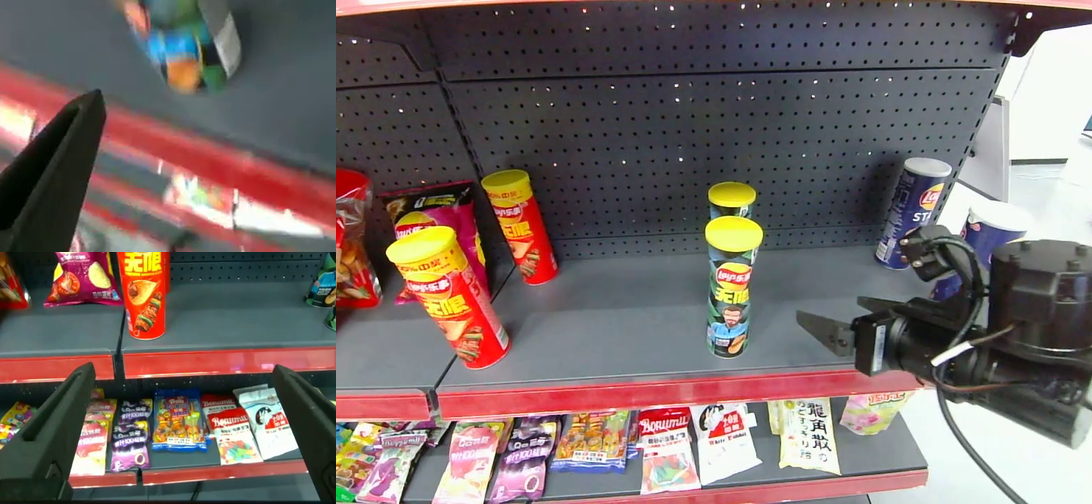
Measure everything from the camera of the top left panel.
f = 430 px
How far apart, point to point, are the surface at (x=250, y=105) and the surface at (x=75, y=112)? Roughly 192 millimeters
Compute the depth difference, the surface at (x=118, y=227) minus the surface at (x=162, y=99). Roughly 946 millimeters
Which is farther away in this picture, the surface at (x=75, y=112) or the surface at (x=319, y=110)? The surface at (x=319, y=110)
How far does the surface at (x=46, y=53) lie from the point of view of this shot? Roughly 379 millimeters
What is the depth value of the surface at (x=293, y=30)? Roughly 305 millimeters
Give an estimate of the distance between the surface at (x=118, y=227) and the surface at (x=319, y=110). Roughly 1063 millimeters
